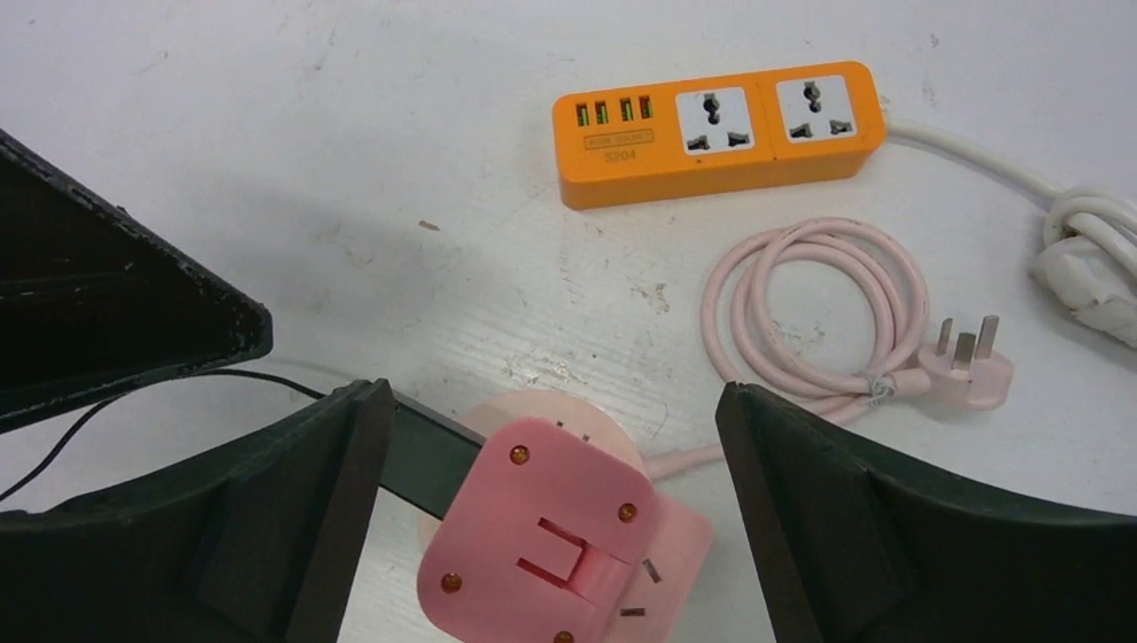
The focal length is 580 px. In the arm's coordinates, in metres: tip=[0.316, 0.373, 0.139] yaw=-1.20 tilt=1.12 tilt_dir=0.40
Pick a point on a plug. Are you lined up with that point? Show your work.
Plug: at (429, 462)
Spot straight below the gripper: (573, 427)
Offset right in the image: about -0.049 m
Offset up in the image: about -0.018 m
Image right, in the arm's axes = (cos(yaw), sin(yaw)) = (cos(-1.20), sin(-1.20)) = (0.362, -0.932)
Image up, in the arm's axes = (-sin(yaw), cos(yaw)) = (0.932, 0.362)
Move = offset right * image right + offset up * image up = -0.049 * (0.362, -0.932) + (-0.018) * (0.932, 0.362) = (-0.035, 0.039) m
Goal = tip + move = (0.316, 0.373) + (-0.035, 0.039) = (0.281, 0.412) m
Length of the move = sqrt((-0.035)^2 + 0.039^2) = 0.052 m
Lined up (within 0.02 m)? 0.052 >= 0.02, so no
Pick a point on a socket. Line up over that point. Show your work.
Socket: at (545, 529)
Spot straight below the gripper: (573, 427)
Offset right in the image: about -0.003 m
Offset up in the image: about -0.036 m
Image right, in the arm's axes = (cos(yaw), sin(yaw)) = (cos(-1.20), sin(-1.20)) = (0.362, -0.932)
Image up, in the arm's axes = (-sin(yaw), cos(yaw)) = (0.932, 0.362)
Move = offset right * image right + offset up * image up = -0.003 * (0.362, -0.932) + (-0.036) * (0.932, 0.362) = (-0.035, -0.010) m
Goal = tip + move = (0.316, 0.373) + (-0.035, -0.010) = (0.281, 0.363) m
Length of the move = sqrt((-0.035)^2 + (-0.010)^2) = 0.036 m
Lined up before the move (within 0.02 m)? 0.036 >= 0.02, so no
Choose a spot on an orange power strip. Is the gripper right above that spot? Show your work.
Orange power strip: at (719, 127)
Spot straight below the gripper: (573, 427)
Offset right in the image: about 0.071 m
Offset up in the image: about 0.140 m
Image right, in the arm's axes = (cos(yaw), sin(yaw)) = (cos(-1.20), sin(-1.20)) = (0.362, -0.932)
Image up, in the arm's axes = (-sin(yaw), cos(yaw)) = (0.932, 0.362)
Move = offset right * image right + offset up * image up = 0.071 * (0.362, -0.932) + 0.140 * (0.932, 0.362) = (0.156, -0.015) m
Goal = tip + move = (0.316, 0.373) + (0.156, -0.015) = (0.472, 0.358) m
Length of the move = sqrt(0.156^2 + (-0.015)^2) = 0.157 m
Lined up (within 0.02 m)? 0.157 >= 0.02, so no
